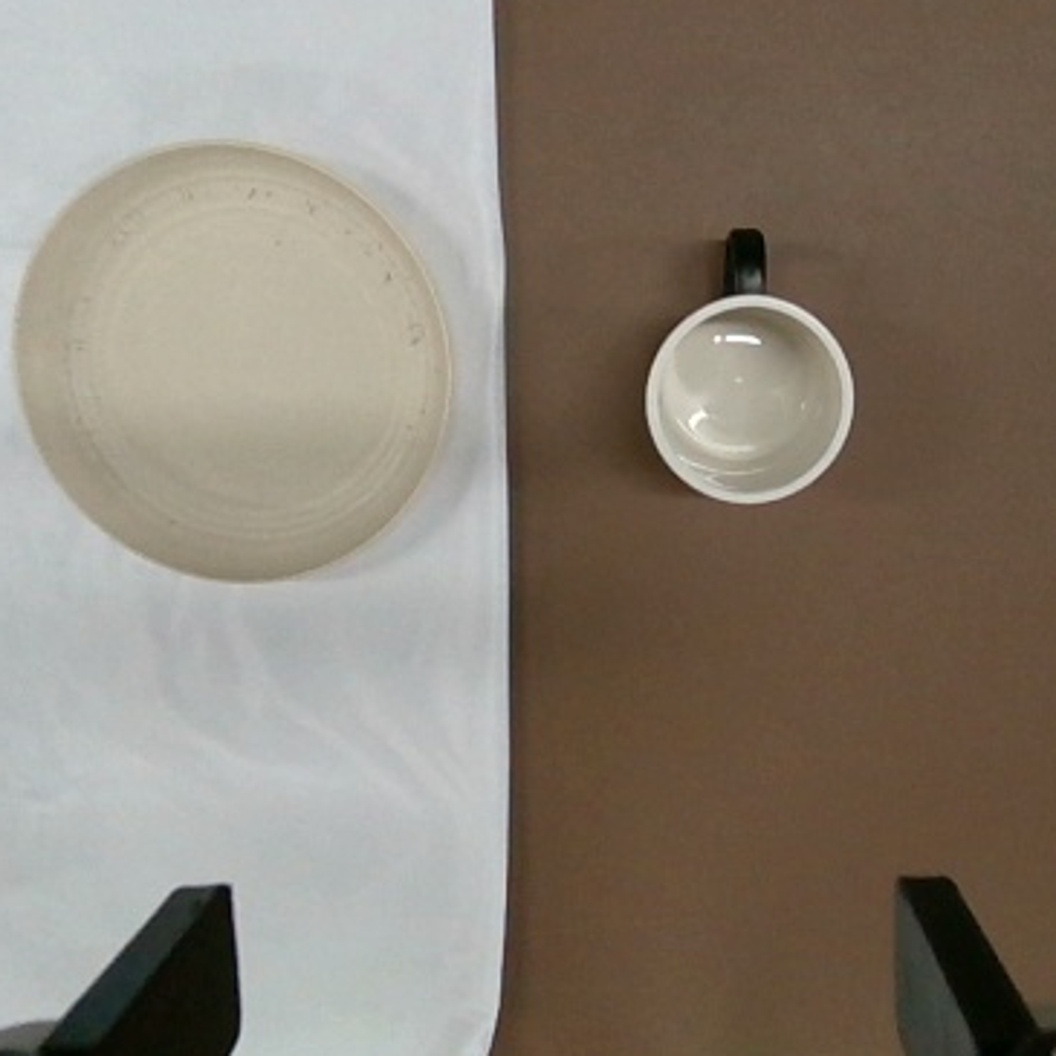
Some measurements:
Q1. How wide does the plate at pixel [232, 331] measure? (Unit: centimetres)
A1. Maybe 22.5 cm.

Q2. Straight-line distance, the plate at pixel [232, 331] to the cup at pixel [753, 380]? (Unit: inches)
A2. 10.8 in

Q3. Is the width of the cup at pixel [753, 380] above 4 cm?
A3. Yes.

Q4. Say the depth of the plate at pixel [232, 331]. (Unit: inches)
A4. Somewhere near 23.0 in.

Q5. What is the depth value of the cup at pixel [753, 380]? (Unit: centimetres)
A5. 58.9 cm from the camera.

